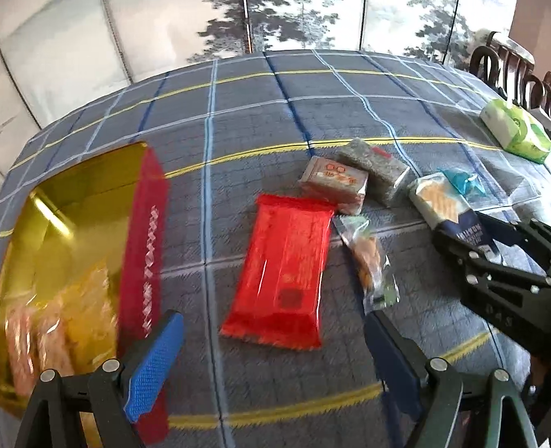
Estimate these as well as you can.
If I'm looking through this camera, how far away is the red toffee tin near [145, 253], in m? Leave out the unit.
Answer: 0.155
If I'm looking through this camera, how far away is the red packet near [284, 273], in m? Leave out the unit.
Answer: 0.159
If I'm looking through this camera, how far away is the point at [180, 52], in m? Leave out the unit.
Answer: 0.750
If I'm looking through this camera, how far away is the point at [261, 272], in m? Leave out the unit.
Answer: 0.160
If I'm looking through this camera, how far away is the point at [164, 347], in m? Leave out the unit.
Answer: 0.082
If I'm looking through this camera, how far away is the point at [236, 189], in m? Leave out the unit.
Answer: 0.218
